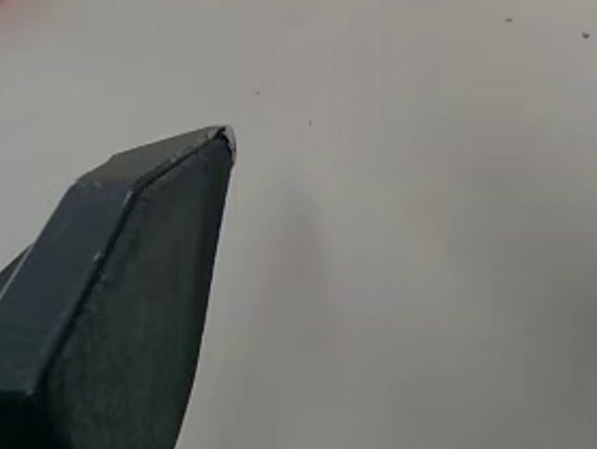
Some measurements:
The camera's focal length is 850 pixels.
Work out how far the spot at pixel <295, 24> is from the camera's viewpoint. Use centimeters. That's 15.3 centimeters.
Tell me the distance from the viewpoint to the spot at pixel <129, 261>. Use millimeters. 76 millimeters.
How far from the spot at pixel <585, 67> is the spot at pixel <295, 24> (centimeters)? 5.3 centimeters
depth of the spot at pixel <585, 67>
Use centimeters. Somewhere near 12.9 centimeters.
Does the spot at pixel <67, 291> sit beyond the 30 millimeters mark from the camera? Yes
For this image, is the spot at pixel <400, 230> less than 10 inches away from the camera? Yes
